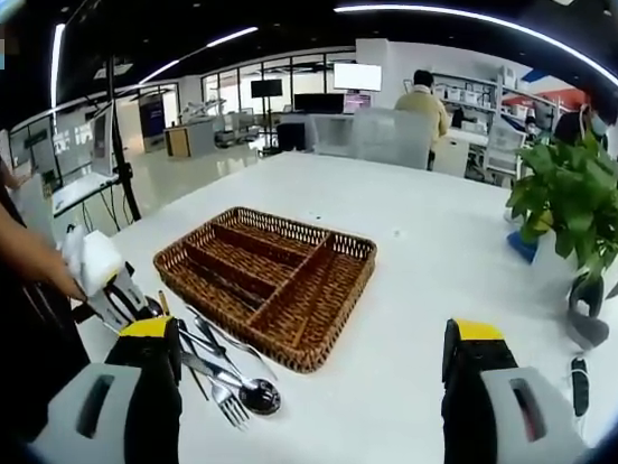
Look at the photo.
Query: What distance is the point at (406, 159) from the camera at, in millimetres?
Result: The point at (406, 159) sits 1106 millimetres from the camera.
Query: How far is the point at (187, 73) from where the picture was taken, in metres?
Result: The point at (187, 73) appears at a camera distance of 5.046 metres.
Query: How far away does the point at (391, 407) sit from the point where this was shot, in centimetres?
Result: The z-distance from the camera to the point at (391, 407) is 21.5 centimetres.
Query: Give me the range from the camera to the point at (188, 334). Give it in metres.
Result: The z-distance from the camera to the point at (188, 334) is 0.305 metres.
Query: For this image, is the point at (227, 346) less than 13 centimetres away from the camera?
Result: nope
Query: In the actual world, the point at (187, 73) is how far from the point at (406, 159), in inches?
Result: The real-world distance between the point at (187, 73) and the point at (406, 159) is approximately 276.7 inches.
